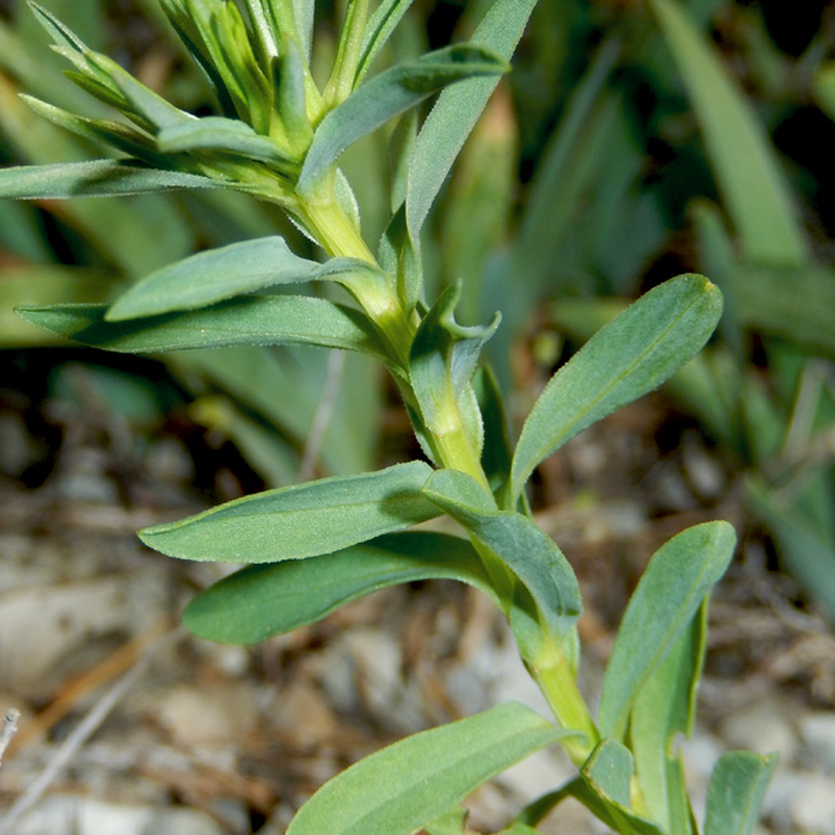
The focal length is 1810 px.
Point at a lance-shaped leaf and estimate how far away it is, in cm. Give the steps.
Position in the image: (215, 328)
Endpoints: (24, 316), (367, 325)
Apparent size = √((367 − 24)² + (325 − 316)²) = 343 px
Actual size ≈ 3.3 cm
Distance = focal length × actual size ÷ apparent size = 1810 × 3.3 ÷ 343 = 17.4 cm
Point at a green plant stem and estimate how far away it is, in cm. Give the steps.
Position in the image: (442, 435)
Endpoints: (324, 186), (589, 751)
Apparent size = √((589 − 324)² + (751 − 186)²) = 624 px
Actual size ≈ 6.1 cm
Distance = focal length × actual size ÷ apparent size = 1810 × 6.1 ÷ 624 = 17.7 cm
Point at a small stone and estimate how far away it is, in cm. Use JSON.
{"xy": [51, 633], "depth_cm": 29.6}
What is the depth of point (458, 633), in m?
0.31
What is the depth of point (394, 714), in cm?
29.3
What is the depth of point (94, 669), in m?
0.29
